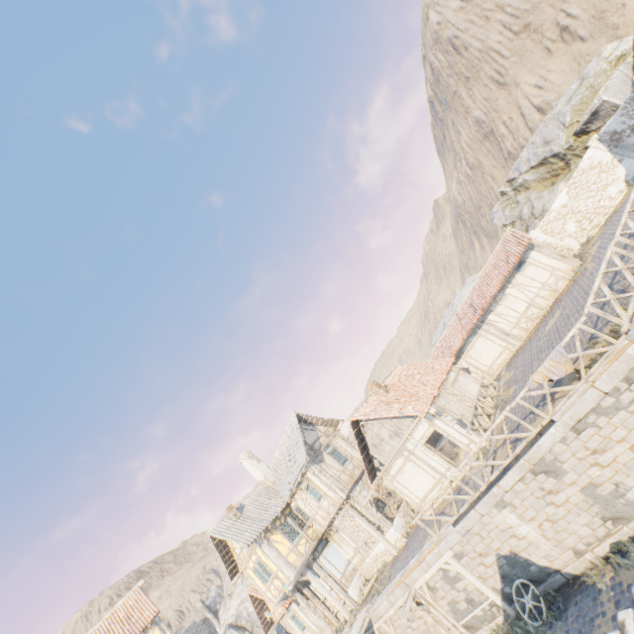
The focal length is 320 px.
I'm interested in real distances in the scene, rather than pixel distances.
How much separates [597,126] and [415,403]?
20.5m

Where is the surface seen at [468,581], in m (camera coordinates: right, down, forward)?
(5.95, 10.40, 12.48)

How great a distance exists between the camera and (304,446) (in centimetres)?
2048

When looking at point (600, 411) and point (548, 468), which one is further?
point (548, 468)

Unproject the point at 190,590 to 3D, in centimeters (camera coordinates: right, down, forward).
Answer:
(-3108, 6740, 7800)

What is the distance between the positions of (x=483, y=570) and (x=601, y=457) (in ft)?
21.3

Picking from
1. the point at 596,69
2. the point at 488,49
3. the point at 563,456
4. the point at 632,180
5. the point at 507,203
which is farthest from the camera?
the point at 488,49

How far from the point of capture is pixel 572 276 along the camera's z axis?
61.0ft

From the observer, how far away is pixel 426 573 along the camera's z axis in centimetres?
1330

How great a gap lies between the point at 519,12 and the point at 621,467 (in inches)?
2351

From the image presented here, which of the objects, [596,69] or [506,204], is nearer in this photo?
[596,69]

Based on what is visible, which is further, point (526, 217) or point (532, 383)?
point (526, 217)

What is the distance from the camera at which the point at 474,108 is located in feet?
182

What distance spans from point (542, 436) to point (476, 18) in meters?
69.8

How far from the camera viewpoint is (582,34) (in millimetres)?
33438

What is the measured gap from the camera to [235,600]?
5119cm

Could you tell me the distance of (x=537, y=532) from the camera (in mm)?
10648

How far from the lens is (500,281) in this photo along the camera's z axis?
1997cm

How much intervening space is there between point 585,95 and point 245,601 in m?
73.6

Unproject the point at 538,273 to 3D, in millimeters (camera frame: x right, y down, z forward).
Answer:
(13587, -2644, 19453)

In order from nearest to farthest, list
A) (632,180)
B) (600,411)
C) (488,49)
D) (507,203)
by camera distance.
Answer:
(600,411) → (632,180) → (507,203) → (488,49)

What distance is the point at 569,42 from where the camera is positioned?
35531 millimetres

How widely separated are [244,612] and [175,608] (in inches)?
1578
